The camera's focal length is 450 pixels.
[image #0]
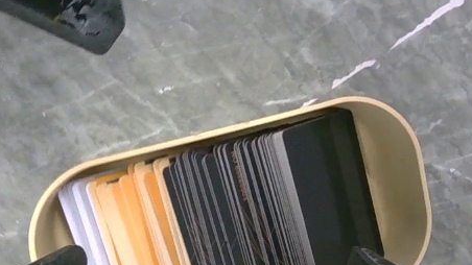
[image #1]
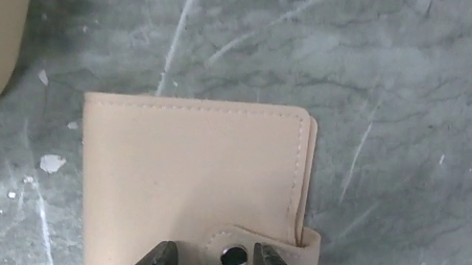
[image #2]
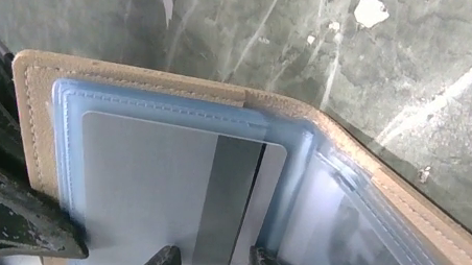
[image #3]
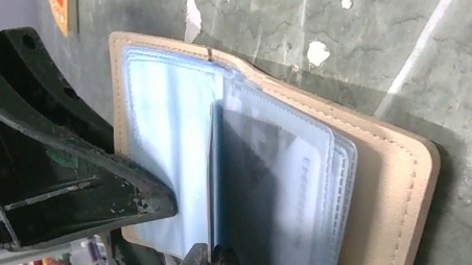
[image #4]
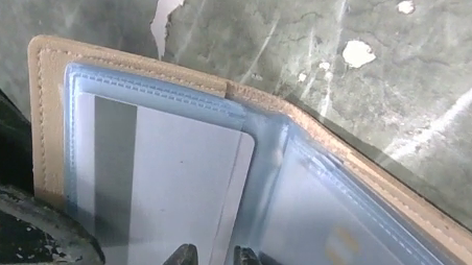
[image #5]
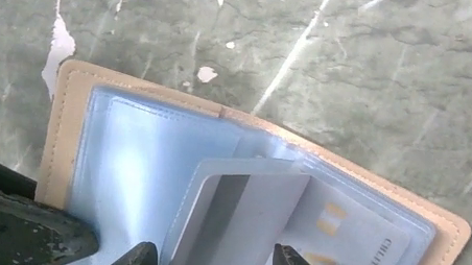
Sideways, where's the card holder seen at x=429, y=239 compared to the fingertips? right by 3.0 in
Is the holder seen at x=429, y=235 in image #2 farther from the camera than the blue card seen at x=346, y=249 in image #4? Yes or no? no
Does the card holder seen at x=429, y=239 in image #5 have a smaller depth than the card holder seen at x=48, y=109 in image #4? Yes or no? no
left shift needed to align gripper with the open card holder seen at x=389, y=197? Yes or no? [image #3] no
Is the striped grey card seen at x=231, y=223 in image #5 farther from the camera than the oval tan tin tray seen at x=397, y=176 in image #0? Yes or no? no
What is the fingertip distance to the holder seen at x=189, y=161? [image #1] 1.4 in
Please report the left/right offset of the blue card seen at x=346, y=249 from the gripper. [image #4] right by 1.4 in
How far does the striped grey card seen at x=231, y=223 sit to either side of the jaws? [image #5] right by 0.2 in
